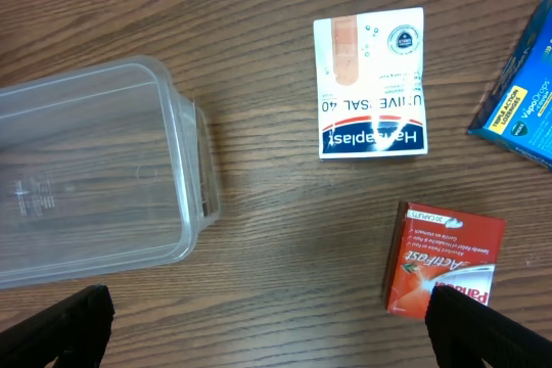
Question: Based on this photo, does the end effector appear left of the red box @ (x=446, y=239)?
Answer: Yes.

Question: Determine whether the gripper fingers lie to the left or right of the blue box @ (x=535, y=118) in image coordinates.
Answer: left

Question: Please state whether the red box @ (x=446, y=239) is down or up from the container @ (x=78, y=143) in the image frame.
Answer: down

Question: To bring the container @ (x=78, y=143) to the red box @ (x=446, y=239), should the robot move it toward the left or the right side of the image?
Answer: right

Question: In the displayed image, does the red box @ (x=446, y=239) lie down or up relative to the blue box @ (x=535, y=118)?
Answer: down

